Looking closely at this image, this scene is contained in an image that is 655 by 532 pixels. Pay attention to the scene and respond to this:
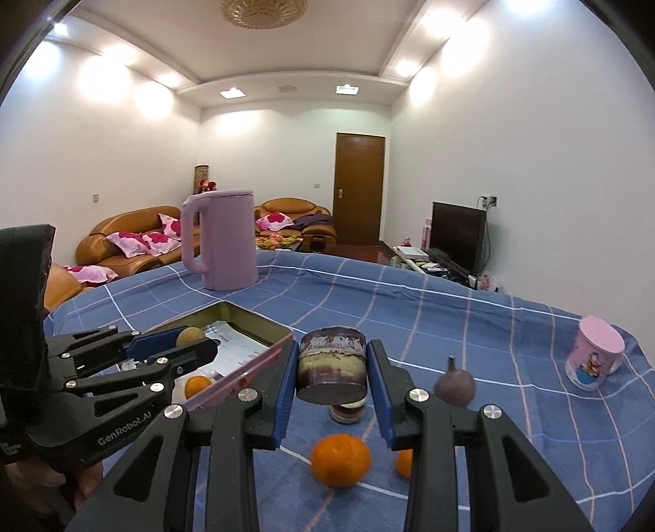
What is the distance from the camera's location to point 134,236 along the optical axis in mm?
1911

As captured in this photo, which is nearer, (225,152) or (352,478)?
(352,478)

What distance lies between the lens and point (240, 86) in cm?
296.3

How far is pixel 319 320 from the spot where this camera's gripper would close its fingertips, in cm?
29.0

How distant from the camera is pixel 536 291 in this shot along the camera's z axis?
1018 mm

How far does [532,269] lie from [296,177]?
396.1cm

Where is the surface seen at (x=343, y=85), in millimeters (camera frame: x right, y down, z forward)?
(210, -3127, 3100)

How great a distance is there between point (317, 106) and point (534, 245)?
4248 millimetres

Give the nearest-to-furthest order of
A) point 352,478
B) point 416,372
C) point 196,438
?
1. point 196,438
2. point 352,478
3. point 416,372

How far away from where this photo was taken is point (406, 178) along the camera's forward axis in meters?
3.23

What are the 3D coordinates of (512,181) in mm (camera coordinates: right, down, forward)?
(1127, -619, 1166)

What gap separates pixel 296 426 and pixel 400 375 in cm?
17.1

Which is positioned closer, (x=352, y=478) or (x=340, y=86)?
(x=352, y=478)

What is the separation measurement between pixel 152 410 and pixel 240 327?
0.29 m

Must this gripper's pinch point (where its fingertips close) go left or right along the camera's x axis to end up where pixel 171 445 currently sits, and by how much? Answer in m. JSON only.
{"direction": "left", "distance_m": 0.046}

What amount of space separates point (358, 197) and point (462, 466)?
4546 millimetres

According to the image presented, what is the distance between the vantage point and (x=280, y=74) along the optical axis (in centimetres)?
268.5

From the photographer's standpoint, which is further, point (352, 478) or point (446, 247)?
point (446, 247)

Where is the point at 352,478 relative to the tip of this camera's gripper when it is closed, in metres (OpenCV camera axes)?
(0.015, 0.111, 0.017)

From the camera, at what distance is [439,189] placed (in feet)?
7.42

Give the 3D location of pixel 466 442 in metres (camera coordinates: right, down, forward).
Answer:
(0.045, 0.053, 0.061)

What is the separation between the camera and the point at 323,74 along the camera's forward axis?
2.71 meters

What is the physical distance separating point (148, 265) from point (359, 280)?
2092 millimetres

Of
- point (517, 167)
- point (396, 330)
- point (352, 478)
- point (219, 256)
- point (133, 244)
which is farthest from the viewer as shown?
point (133, 244)

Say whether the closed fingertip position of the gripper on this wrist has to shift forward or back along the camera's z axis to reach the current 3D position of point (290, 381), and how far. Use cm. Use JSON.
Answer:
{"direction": "back", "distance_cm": 3.5}

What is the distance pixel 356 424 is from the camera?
21.9cm

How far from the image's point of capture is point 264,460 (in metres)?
0.17
